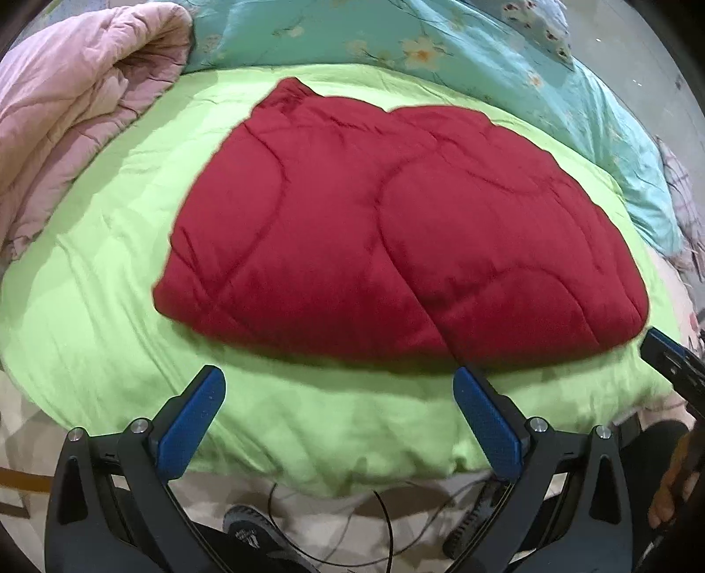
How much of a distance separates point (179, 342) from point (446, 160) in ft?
0.796

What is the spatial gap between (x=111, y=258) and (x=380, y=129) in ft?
0.926

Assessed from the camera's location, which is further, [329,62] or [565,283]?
[329,62]

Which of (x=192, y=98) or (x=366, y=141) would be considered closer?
(x=366, y=141)

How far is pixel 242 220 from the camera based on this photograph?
143mm

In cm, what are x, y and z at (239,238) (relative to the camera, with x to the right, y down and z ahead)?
(-5.5, -2.8, 14.0)

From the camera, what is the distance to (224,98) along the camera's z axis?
1.236 ft

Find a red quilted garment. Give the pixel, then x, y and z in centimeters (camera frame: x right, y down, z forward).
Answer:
(388, 229), at (2.7, -3.3, 14.7)

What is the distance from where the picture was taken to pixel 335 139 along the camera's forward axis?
18.2 centimetres

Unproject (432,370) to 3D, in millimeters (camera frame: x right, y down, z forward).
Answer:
(70, 61, 190)

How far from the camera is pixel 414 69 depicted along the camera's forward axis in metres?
0.431

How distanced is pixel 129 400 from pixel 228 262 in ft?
0.442

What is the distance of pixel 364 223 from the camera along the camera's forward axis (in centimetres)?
14.7

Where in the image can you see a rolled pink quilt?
[74, 115]

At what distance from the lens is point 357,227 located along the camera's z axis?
14.6cm

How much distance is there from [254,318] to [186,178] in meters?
0.228

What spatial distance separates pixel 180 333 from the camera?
171 mm

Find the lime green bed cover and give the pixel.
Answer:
(102, 282)

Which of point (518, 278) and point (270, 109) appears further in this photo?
point (270, 109)

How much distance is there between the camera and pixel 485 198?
0.162 metres
